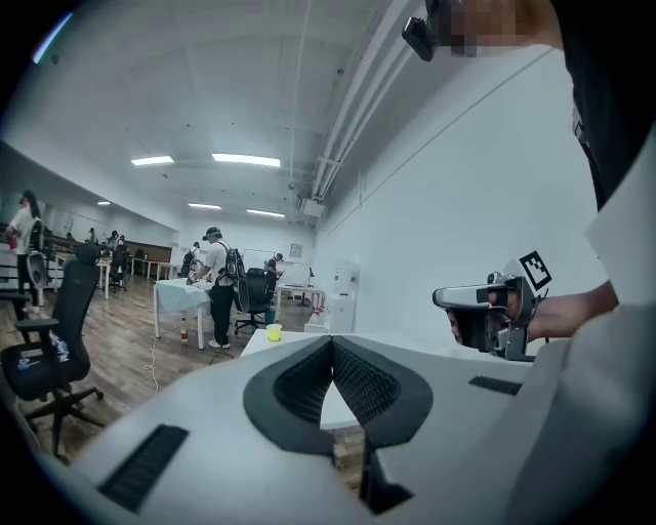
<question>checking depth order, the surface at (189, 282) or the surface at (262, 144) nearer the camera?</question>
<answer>surface at (189, 282)</answer>
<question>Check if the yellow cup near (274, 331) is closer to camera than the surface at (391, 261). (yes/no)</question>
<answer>Yes.</answer>
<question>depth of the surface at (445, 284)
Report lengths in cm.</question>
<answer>77</answer>
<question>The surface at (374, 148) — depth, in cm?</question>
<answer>180</answer>
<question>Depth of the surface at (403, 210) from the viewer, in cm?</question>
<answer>122</answer>
